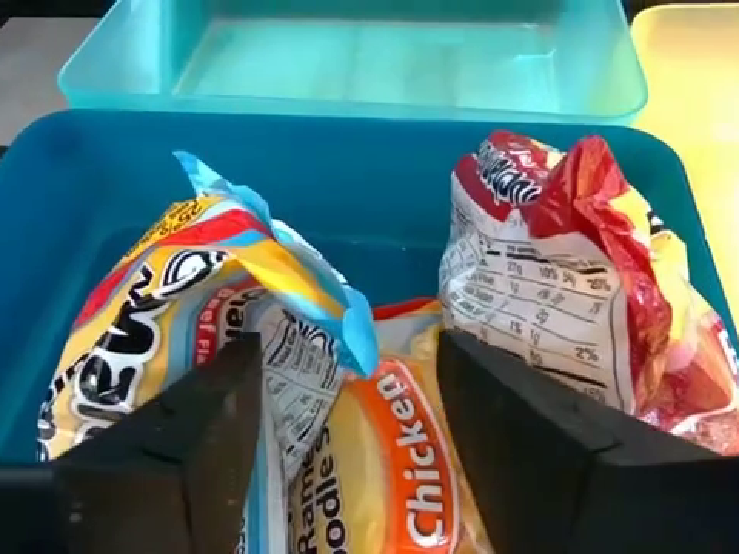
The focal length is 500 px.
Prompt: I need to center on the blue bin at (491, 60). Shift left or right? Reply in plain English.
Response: The side of the gripper that the blue bin at (491, 60) is on is the right.

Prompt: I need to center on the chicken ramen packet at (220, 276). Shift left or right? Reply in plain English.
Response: The side of the gripper that the chicken ramen packet at (220, 276) is on is the left.

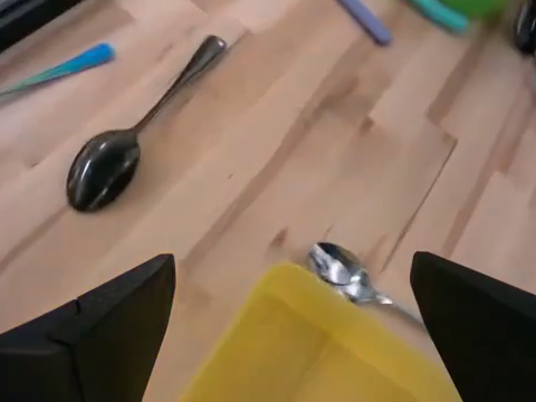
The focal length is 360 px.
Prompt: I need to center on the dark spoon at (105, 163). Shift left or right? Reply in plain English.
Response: The side of the gripper that the dark spoon at (105, 163) is on is the left.

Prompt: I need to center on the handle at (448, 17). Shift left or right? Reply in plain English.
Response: The side of the gripper that the handle at (448, 17) is on is the right.

